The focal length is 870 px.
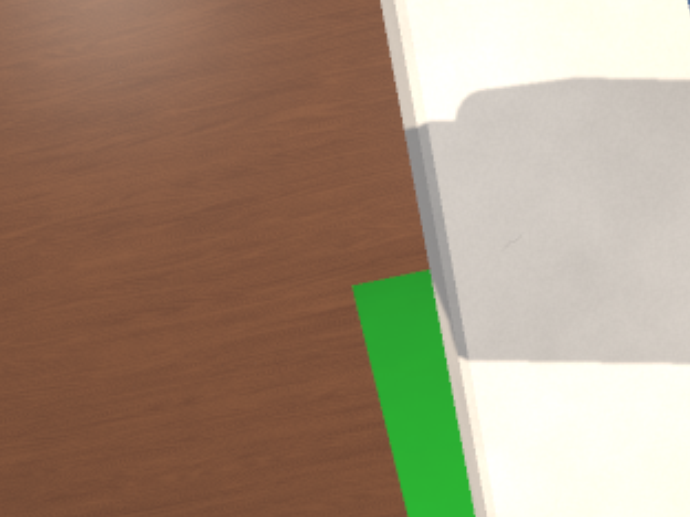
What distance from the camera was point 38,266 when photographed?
1106 mm

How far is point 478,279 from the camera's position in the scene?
0.656 feet

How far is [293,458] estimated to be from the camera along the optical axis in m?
1.237

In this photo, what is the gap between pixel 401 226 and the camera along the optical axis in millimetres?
1130

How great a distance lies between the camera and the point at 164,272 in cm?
112.4

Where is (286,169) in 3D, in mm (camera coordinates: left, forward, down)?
(74, 1090, -113)

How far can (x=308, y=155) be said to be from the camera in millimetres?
1086

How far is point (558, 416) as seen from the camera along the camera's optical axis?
0.214m

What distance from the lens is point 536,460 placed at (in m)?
0.218

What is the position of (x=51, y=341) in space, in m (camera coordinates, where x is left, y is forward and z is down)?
(0.389, 1.145, 0.110)

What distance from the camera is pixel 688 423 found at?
218mm
